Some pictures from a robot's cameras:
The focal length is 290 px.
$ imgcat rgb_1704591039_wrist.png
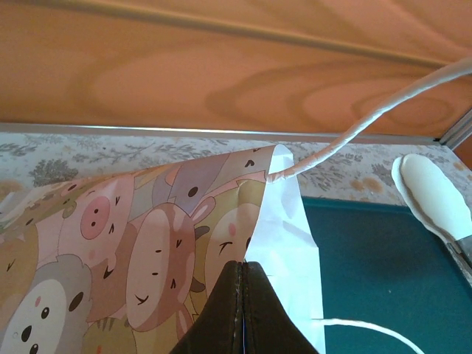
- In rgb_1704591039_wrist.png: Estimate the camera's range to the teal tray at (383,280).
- The camera sees the teal tray at (383,280) at a depth of 16.7in.
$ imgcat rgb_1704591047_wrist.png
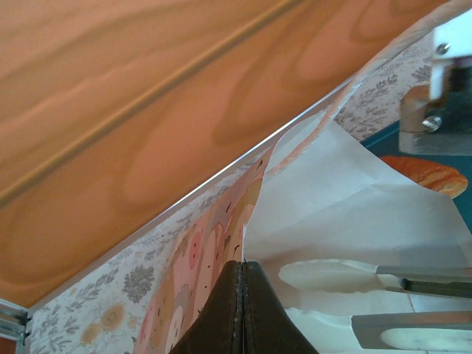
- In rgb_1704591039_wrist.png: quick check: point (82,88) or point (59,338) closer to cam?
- Point (82,88) and point (59,338) differ in depth, and the closer of them is point (59,338).
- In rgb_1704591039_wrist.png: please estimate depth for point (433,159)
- The z-distance from the camera to point (433,159) is 27.6in.
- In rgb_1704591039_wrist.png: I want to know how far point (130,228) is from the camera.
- The distance from the camera to point (130,228) is 6.7in.
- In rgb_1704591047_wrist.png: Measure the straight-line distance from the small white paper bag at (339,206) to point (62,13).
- The straight-line distance between the small white paper bag at (339,206) and point (62,13) is 15.3in.
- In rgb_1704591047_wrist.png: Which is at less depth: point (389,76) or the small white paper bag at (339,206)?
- Measured from the camera, the closer of point (389,76) and the small white paper bag at (339,206) is the small white paper bag at (339,206).
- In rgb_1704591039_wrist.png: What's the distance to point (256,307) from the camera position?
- The z-distance from the camera to point (256,307) is 2.5in.
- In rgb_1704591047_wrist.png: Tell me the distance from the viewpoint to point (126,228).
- In camera coordinates, point (126,228) has a depth of 21.7in.
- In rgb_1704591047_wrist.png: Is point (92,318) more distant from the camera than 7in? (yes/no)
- Yes.
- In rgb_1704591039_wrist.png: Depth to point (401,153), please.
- Measured from the camera, point (401,153) is 26.8in away.
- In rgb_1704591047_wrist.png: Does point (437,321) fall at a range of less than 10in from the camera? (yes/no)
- Yes.
